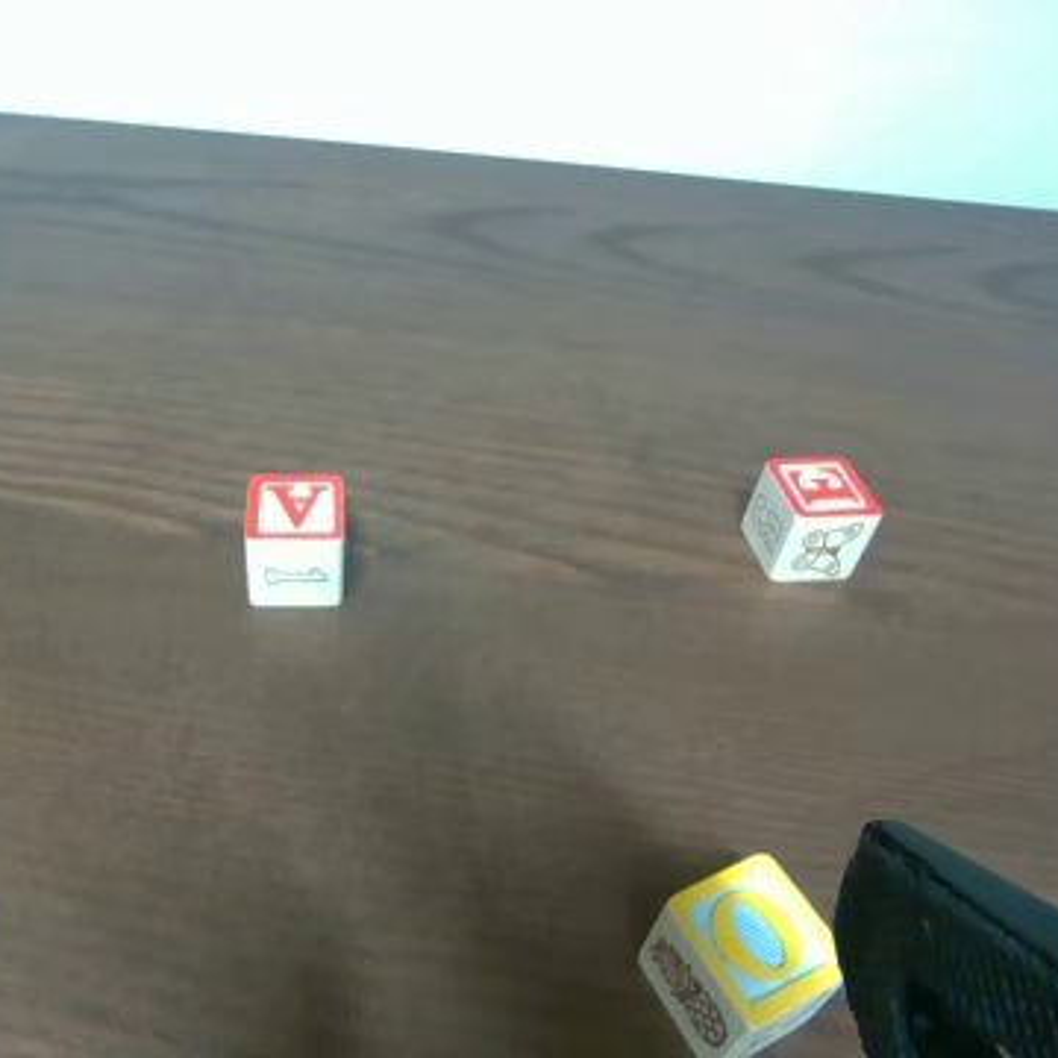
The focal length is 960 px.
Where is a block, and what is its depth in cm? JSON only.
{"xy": [736, 956], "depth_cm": 20.2}
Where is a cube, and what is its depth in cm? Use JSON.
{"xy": [292, 504], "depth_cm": 29.8}
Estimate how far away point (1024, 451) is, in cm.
39.0
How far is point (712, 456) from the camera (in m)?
0.375
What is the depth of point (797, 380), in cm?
41.9
